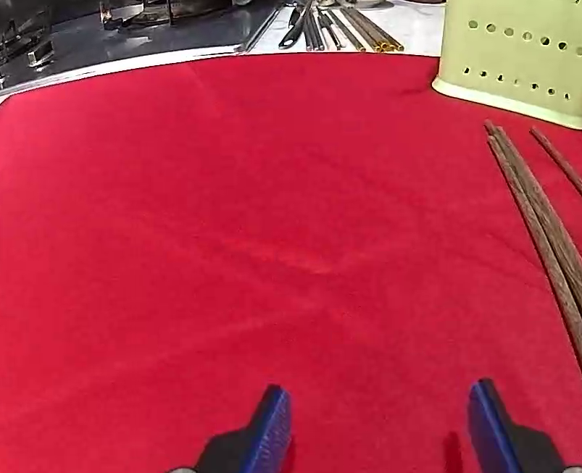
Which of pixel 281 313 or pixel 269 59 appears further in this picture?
pixel 269 59

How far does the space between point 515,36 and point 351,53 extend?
0.180m

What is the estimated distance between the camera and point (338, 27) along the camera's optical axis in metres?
0.534

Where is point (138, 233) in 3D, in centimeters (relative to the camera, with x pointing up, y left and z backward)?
(0.3, 8.2, -23.1)

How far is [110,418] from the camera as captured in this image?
0.151 m

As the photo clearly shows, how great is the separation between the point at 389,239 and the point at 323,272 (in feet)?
0.127

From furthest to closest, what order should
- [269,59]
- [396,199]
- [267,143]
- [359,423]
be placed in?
[269,59]
[267,143]
[396,199]
[359,423]

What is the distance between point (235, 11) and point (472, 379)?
2.058ft

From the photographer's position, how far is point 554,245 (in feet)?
0.642

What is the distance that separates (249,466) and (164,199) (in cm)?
19.4

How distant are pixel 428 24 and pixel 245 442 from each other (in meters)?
0.625

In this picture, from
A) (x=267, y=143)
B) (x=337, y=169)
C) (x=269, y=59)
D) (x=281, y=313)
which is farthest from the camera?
(x=269, y=59)

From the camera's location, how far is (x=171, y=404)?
0.154m

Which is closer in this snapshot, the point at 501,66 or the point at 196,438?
the point at 196,438

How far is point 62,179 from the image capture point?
288mm

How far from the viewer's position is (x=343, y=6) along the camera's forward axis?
0.644 metres

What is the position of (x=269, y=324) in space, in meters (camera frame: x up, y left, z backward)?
(-0.035, 0.009, -0.178)

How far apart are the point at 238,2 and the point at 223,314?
592mm

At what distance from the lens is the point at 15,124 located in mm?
391

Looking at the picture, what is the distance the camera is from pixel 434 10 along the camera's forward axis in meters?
0.650

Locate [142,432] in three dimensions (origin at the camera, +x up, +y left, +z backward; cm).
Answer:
(-6.9, 5.7, -14.6)

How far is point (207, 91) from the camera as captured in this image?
1.220 ft

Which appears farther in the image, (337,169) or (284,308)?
(337,169)
